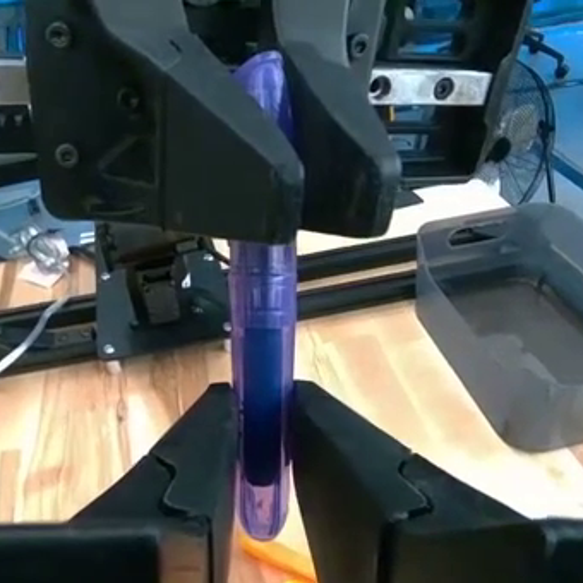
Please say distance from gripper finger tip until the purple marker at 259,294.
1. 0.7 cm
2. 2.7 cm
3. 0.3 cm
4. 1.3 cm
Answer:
2
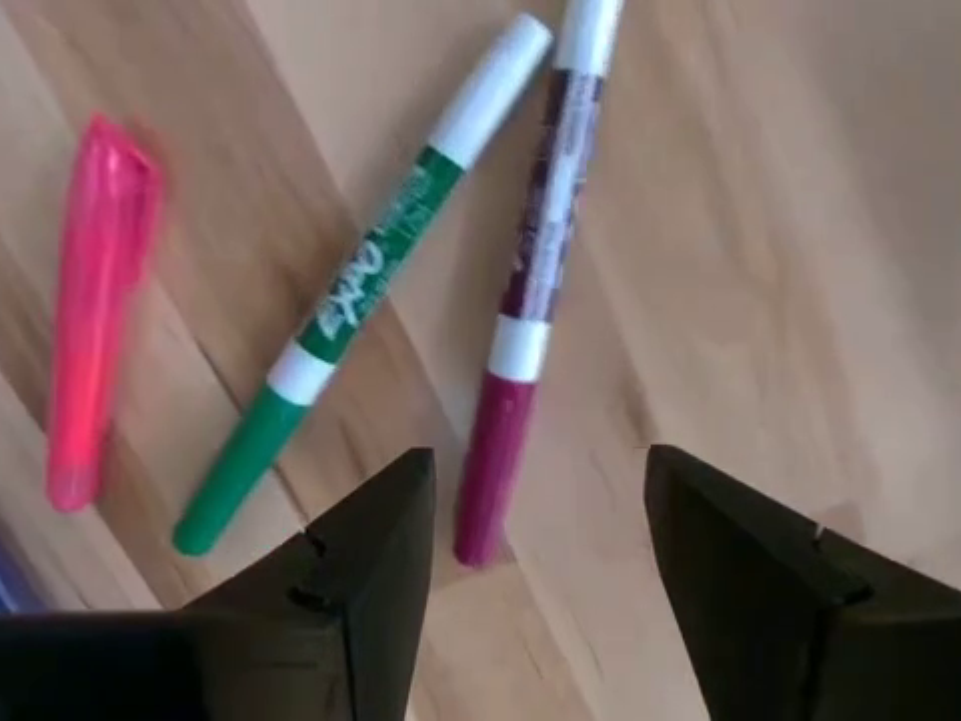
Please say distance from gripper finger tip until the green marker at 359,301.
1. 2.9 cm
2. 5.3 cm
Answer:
2
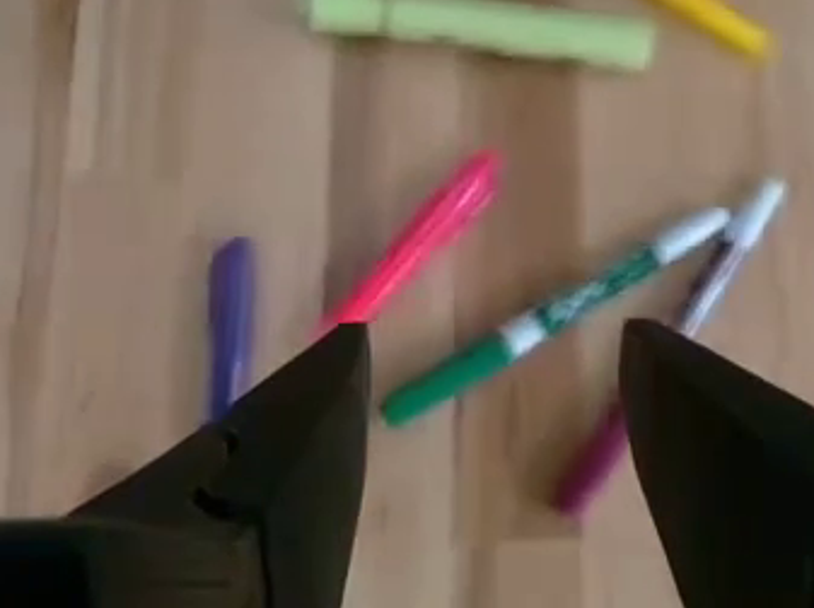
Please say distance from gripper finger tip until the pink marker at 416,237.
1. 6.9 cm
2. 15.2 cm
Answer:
2
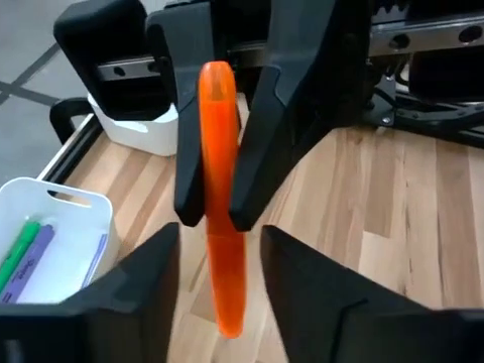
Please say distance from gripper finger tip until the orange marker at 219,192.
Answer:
2.2 cm
